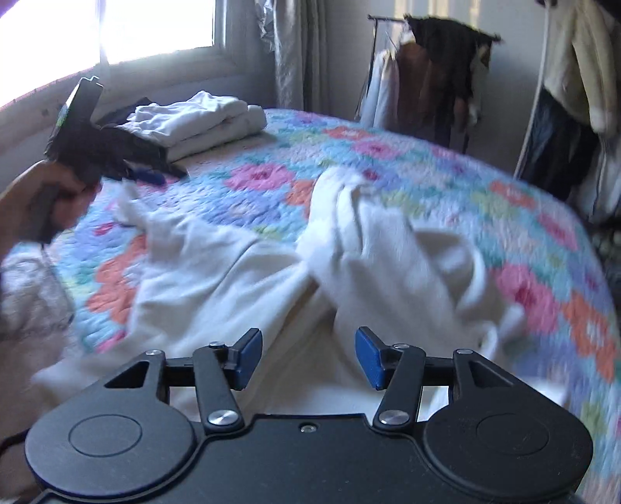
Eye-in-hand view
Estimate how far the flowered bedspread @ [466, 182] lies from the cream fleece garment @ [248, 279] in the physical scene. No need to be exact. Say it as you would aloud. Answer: sixty-two centimetres
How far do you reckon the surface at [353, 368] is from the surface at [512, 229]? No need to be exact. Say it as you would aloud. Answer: forty-eight centimetres
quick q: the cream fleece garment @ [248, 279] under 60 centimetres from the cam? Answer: yes
